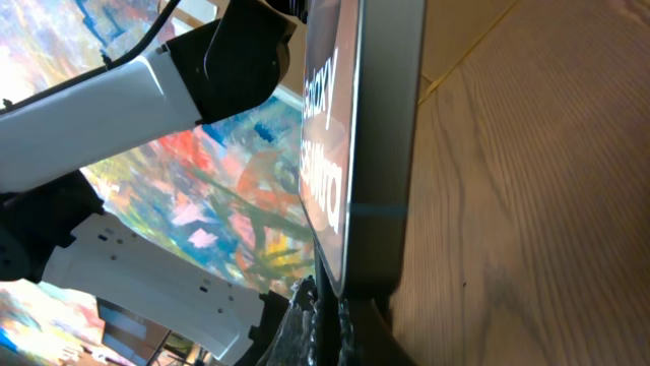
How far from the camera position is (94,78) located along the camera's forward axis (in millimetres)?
214

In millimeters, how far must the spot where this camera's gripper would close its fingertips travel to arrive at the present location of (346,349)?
38

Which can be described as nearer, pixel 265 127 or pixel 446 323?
pixel 446 323

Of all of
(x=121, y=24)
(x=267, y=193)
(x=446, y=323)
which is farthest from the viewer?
(x=267, y=193)

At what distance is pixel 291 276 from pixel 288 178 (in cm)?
50.1

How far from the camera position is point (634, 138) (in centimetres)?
26.6

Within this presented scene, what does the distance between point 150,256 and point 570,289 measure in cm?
36.3

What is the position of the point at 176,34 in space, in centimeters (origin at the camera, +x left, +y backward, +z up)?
(33.4, -75.0, 33.7)

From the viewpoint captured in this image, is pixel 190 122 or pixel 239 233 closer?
pixel 190 122

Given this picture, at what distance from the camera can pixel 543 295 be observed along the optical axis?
0.872 ft

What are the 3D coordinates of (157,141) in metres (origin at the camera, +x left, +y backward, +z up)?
(0.495, -0.990, 0.119)

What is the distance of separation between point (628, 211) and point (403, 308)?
25.9 centimetres

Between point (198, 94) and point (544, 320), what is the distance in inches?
12.05

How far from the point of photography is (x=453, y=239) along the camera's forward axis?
40.4cm

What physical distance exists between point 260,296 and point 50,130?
0.242 m

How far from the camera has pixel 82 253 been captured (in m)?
0.285

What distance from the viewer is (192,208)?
3.803ft

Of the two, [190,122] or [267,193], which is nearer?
[190,122]

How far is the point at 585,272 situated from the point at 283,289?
4.073 ft

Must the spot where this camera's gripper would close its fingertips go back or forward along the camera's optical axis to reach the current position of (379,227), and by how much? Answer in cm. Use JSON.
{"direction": "back", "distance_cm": 5.3}

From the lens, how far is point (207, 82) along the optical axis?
0.211m

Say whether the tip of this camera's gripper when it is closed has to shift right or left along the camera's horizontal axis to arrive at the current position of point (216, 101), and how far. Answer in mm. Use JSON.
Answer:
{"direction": "left", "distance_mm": 69}

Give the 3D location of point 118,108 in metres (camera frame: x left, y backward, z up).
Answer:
(0.136, -0.219, 0.049)

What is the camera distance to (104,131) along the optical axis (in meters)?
0.228

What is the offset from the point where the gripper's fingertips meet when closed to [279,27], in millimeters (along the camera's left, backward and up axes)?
(26, -110, 130)

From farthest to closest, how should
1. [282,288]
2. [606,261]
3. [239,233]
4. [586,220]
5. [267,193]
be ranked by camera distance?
[282,288] > [239,233] > [267,193] > [586,220] > [606,261]

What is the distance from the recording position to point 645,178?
0.801 feet
